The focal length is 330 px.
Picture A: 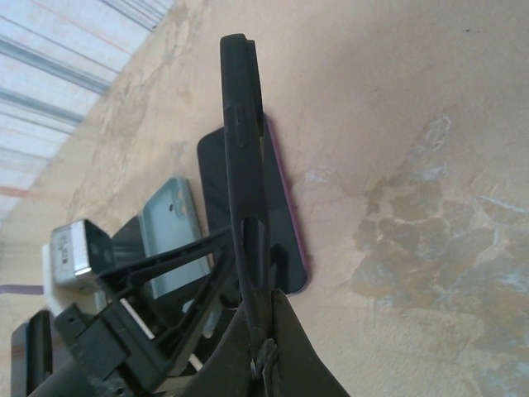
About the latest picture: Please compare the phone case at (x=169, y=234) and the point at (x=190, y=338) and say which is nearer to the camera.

The point at (x=190, y=338).

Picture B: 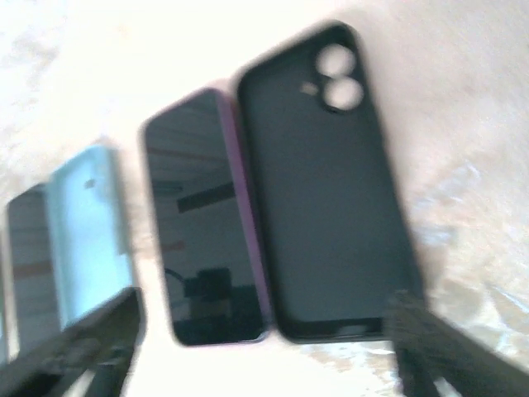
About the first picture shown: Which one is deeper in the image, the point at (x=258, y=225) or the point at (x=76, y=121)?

The point at (x=76, y=121).

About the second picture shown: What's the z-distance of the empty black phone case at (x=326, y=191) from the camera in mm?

163 mm.

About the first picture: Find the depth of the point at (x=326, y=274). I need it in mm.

216 mm.

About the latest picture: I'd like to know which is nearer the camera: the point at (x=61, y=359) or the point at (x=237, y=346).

The point at (x=61, y=359).

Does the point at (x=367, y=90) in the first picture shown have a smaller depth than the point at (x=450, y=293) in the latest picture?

No.

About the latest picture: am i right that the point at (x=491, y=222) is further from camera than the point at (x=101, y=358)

Yes.

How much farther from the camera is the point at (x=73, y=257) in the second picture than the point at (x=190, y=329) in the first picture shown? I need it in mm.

77 mm.

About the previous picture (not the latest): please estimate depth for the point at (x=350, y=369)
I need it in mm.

196 mm.

